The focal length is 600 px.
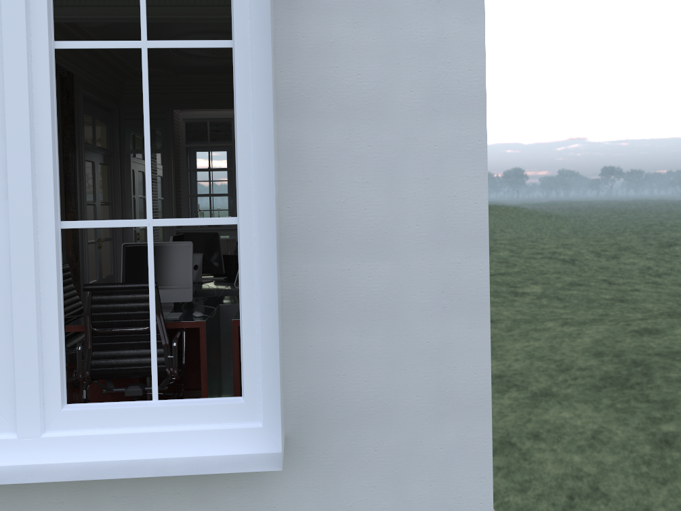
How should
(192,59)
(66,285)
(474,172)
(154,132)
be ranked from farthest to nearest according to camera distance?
(154,132) > (192,59) > (66,285) > (474,172)

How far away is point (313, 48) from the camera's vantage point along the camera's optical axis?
193 cm

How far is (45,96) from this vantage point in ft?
5.83

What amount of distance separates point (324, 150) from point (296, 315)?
0.55 meters

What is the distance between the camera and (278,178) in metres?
1.96

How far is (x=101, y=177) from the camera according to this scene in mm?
6762

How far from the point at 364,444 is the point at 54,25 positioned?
4560mm

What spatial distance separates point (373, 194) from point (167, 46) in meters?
0.79

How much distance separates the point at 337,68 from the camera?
194 cm

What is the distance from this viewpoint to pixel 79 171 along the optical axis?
5.93m

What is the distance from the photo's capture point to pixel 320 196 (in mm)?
1973

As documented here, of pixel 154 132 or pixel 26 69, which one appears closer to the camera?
pixel 26 69

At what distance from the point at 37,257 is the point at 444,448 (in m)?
1.44

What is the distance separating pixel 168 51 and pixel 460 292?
15.8ft

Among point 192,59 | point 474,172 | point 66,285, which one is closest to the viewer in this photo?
point 474,172

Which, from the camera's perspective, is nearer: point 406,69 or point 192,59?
point 406,69

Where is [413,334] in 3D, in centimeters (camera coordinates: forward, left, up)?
(203, -25, -26)

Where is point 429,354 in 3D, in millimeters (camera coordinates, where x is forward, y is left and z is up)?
(2040, -299, -330)

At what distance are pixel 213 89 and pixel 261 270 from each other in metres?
5.87

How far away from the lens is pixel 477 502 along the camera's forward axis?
2092mm

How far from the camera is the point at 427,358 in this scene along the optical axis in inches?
80.3

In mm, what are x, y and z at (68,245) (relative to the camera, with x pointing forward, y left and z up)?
(5731, 2598, 95)

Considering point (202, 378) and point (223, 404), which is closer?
point (223, 404)
